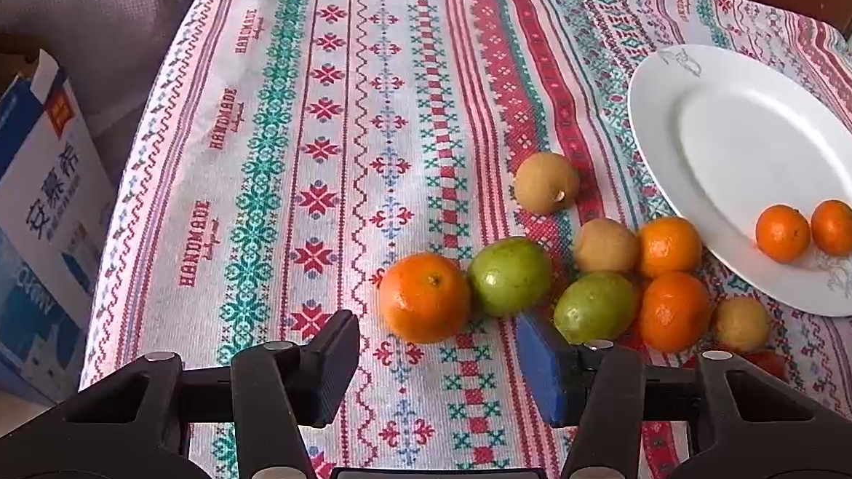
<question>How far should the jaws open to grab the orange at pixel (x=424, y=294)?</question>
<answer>Around 3.2 centimeters, I'd say.</answer>
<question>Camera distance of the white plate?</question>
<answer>29.7 centimeters, roughly.</answer>
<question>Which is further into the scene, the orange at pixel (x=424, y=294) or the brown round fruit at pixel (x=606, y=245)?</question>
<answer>The brown round fruit is further.</answer>
